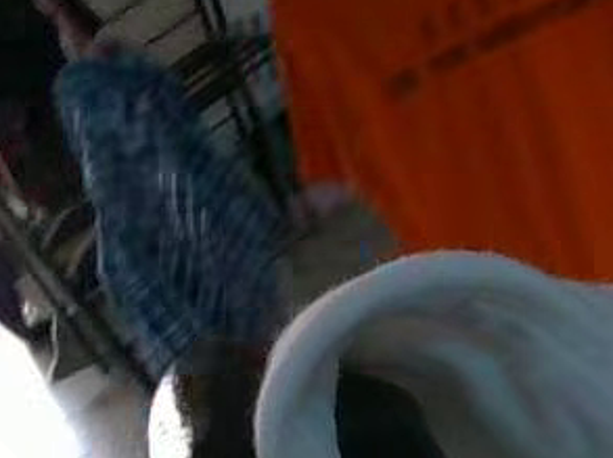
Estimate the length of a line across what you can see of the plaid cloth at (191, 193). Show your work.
Physical span ≈ 13.2 cm
Edge pixels: (97, 224), (247, 176)
Apparent span = sqrt((247 - 97)^2 + (224 - 176)^2) = 157 px
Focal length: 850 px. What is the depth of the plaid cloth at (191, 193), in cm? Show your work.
Distance from the camera = focal length * physical span / apparent span = 850 * 13.2 / 157 = 71.5 cm
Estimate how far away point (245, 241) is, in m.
0.697
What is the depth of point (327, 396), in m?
0.070
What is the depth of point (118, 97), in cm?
66.8
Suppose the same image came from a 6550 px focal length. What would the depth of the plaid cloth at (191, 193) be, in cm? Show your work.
Distance from the camera = focal length * physical span / apparent span = 6550 * 13.2 / 157 = 550.7 cm
